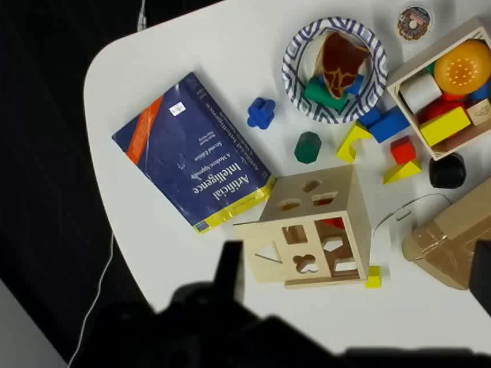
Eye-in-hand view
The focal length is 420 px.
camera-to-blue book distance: 722 mm
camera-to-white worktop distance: 916 mm
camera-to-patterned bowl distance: 637 mm
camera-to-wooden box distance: 659 mm
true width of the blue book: 236 mm
